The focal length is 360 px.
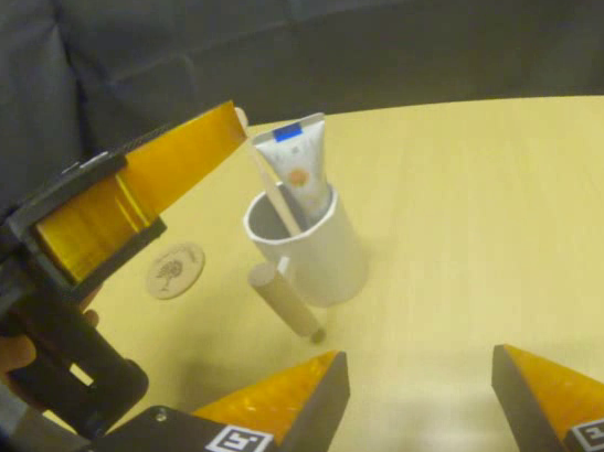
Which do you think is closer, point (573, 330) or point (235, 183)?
point (573, 330)

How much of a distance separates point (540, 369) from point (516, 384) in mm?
11

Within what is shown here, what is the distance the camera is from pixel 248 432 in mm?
86

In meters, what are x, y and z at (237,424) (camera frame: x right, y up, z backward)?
(-0.027, -0.072, -0.097)

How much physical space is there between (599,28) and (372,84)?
15.62 inches

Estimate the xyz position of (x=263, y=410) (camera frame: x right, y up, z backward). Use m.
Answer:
(-0.019, -0.071, -0.106)

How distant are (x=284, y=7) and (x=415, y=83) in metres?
0.280

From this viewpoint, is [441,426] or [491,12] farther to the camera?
[491,12]

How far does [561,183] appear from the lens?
30.1 cm

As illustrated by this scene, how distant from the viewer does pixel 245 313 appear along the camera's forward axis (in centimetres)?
33.9

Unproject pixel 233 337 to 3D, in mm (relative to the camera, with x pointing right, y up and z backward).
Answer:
(-72, -119, -322)

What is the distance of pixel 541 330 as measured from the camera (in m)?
0.213

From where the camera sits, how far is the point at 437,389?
21.9cm

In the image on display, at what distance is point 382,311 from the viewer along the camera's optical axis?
28.8 centimetres

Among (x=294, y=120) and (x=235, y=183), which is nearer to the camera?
(x=235, y=183)

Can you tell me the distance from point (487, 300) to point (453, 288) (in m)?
0.032

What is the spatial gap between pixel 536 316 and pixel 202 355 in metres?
0.299

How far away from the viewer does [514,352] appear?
0.405ft

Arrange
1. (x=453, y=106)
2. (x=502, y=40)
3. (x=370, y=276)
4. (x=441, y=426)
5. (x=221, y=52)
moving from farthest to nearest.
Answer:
(x=221, y=52), (x=453, y=106), (x=502, y=40), (x=370, y=276), (x=441, y=426)

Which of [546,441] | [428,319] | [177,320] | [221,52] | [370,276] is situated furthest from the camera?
[221,52]

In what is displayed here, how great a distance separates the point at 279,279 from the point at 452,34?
18.70 inches

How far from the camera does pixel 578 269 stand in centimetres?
23.0

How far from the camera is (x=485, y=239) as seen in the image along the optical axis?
11.71 inches
